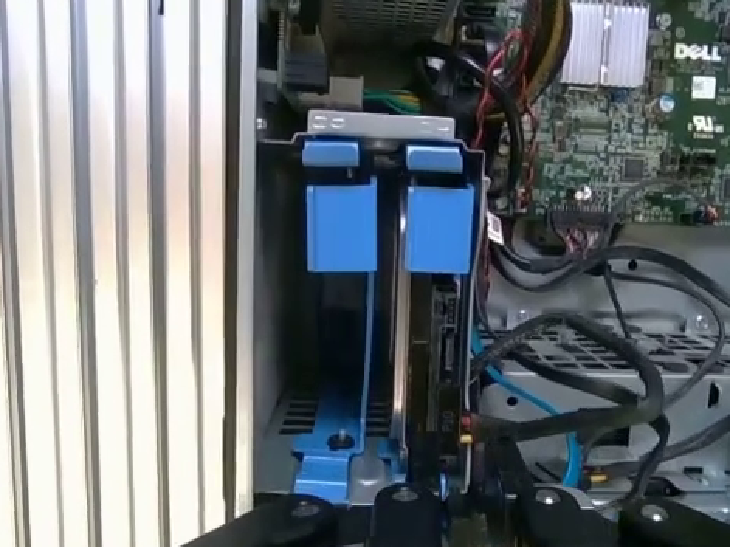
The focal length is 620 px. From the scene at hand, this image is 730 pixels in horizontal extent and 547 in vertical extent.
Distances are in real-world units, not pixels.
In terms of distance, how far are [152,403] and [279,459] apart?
16.0 cm

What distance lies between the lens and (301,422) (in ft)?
0.845

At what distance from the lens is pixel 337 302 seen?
33.4 centimetres

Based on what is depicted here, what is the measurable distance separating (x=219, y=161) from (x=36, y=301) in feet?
0.404

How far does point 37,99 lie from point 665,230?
345mm

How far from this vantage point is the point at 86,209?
337 mm

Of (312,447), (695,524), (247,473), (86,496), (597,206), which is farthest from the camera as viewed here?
(86,496)

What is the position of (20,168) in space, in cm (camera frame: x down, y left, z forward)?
(-5.5, 17.9, 33.3)

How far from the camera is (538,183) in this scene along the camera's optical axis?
32.0 cm

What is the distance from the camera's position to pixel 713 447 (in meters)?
0.254

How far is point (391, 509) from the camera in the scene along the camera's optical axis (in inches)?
4.14

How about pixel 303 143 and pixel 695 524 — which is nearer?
pixel 695 524

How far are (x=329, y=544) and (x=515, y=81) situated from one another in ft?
0.692

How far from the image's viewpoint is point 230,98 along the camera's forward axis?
171 millimetres

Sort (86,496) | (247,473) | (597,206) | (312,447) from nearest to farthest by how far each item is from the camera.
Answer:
(247,473) < (312,447) < (597,206) < (86,496)

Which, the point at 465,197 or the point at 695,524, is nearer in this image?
the point at 695,524

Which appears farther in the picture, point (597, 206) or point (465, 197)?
point (597, 206)

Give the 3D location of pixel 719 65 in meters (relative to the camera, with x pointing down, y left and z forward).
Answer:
(-0.112, -0.190, 0.313)

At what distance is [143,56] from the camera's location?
1.087 ft

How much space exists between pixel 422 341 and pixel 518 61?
135mm

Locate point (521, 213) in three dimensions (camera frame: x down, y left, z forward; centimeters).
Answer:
(-3.2, -8.3, 32.0)

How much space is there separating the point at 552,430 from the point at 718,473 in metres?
0.109

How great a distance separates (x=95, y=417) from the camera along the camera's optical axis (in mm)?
349
